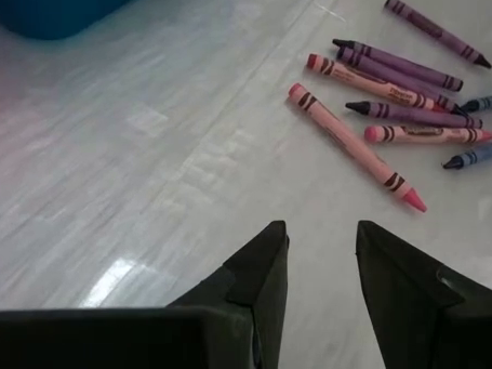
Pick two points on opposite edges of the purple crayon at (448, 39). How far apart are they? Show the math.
Physical size ≈ 9.6 cm
Edge pixels: (388, 0), (491, 67)
Size in the image = √((491 − 388)² + (67 − 0)²) = 123 px
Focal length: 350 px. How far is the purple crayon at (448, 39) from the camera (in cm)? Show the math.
Depth = focal length × physical size ÷ size in the image = 350 × 9.6 ÷ 123 = 27.3 cm
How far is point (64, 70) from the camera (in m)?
0.152
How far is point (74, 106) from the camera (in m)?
0.145
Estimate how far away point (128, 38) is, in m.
0.172
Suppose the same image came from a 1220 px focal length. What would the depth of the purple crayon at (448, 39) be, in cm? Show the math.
Depth = focal length × physical size ÷ size in the image = 1220 × 9.6 ÷ 123 = 95.2 cm
